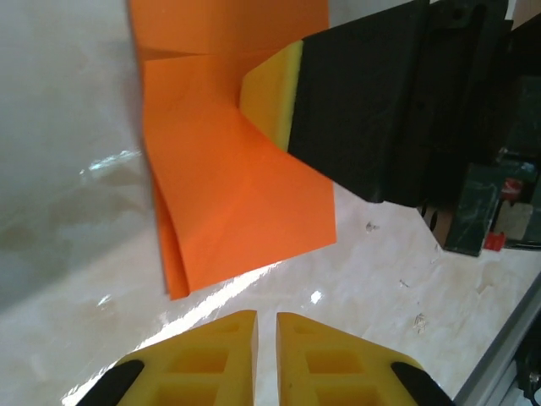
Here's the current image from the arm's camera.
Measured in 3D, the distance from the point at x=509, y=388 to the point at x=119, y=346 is 42.8 centimetres.
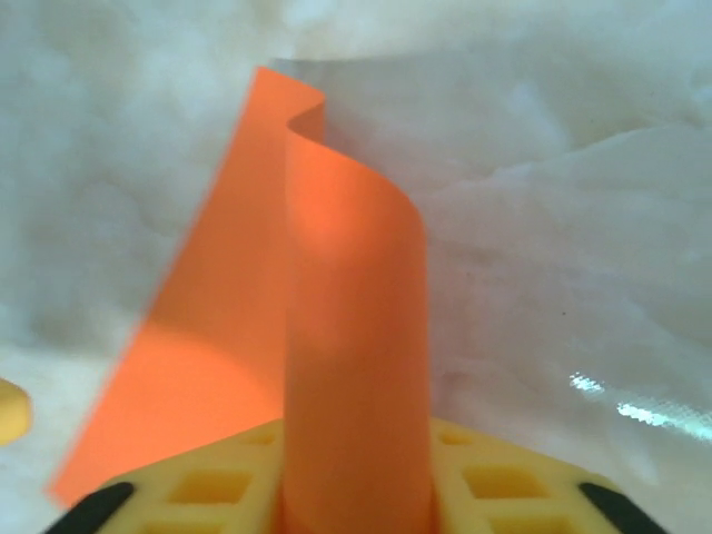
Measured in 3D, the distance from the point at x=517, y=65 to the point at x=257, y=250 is 10.3 centimetres.
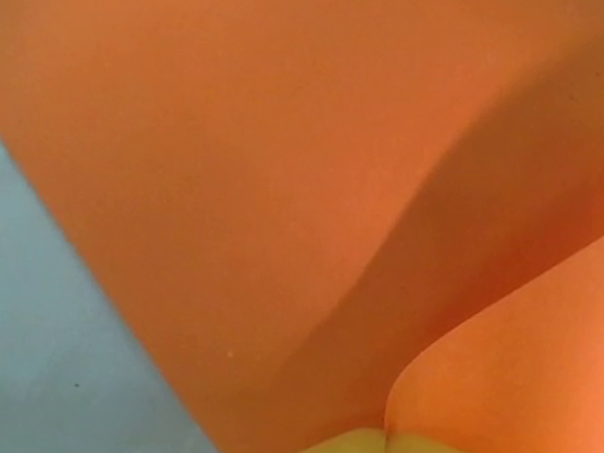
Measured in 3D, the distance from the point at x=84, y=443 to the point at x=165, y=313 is 2.4 centimetres.
